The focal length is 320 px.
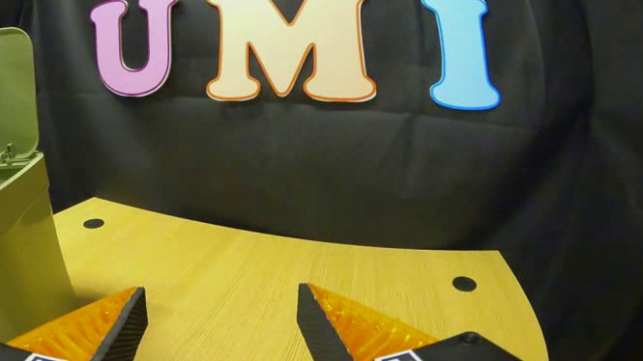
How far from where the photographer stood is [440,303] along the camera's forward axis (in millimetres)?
511

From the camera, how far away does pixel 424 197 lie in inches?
26.48

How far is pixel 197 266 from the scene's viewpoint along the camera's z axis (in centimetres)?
53.4

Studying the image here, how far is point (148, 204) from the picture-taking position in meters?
0.731

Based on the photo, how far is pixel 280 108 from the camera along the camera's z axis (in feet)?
2.053

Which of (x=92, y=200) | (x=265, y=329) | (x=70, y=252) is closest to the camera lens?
(x=265, y=329)

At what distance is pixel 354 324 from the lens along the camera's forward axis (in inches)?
4.47

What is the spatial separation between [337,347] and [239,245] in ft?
1.897

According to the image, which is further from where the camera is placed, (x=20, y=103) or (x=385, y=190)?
(x=385, y=190)

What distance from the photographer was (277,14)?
56.4 centimetres

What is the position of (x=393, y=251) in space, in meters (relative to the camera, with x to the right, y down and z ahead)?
(0.170, 0.176, 0.695)

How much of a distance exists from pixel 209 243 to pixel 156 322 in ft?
0.896

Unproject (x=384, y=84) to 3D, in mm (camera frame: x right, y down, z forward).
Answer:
(135, -210, 601)

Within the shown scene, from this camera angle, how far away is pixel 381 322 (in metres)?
0.116

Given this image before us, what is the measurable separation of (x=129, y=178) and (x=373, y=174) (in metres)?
0.603

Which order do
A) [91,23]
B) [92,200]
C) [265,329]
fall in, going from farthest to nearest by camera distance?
1. [92,200]
2. [91,23]
3. [265,329]

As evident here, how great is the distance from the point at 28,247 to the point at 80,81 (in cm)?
67.6

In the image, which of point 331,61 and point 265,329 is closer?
point 265,329

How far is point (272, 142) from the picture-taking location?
65.0 cm

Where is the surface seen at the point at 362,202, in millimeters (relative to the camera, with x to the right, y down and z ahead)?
(90, 51, 683)

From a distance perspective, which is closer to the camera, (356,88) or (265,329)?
(265,329)

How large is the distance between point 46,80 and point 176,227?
658 mm

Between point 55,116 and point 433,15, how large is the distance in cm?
103.4
